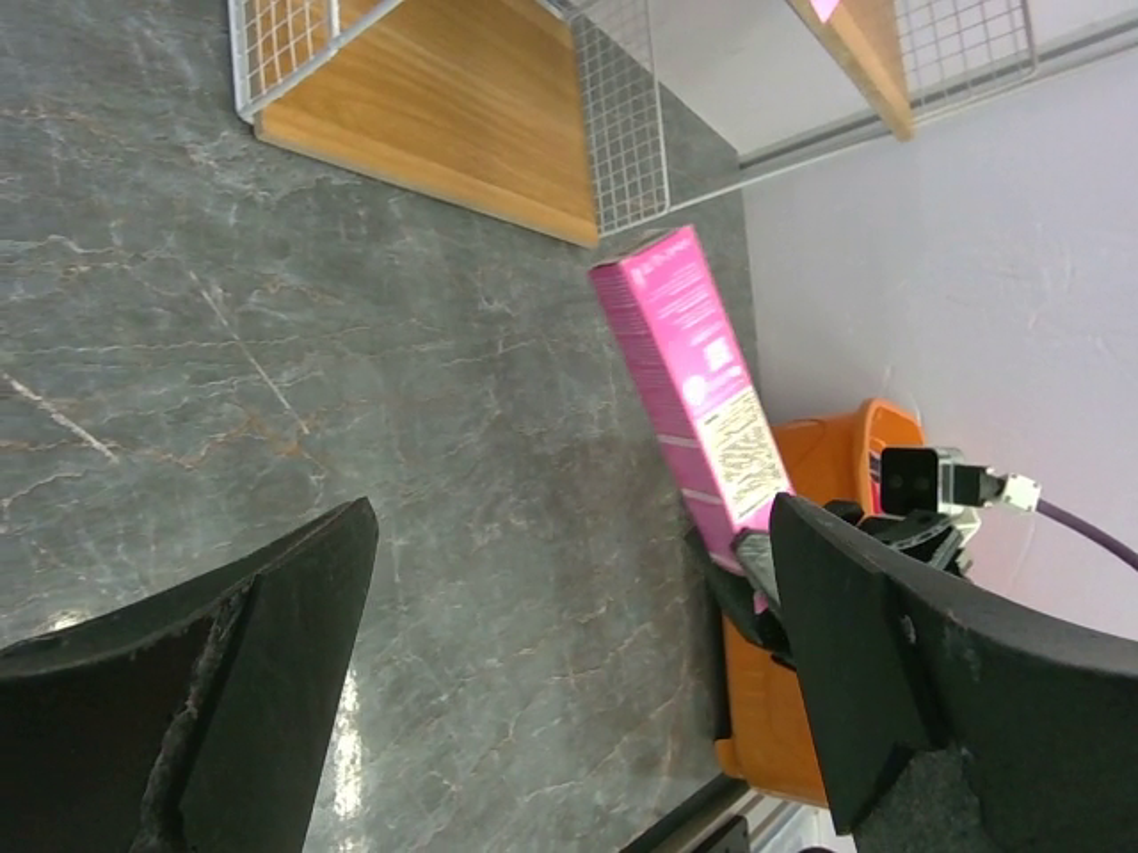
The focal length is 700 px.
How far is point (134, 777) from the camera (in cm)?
6.9
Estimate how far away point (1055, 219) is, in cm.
71.9
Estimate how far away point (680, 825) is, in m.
0.593
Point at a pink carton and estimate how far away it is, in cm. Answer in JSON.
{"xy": [658, 292], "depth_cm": 27.9}
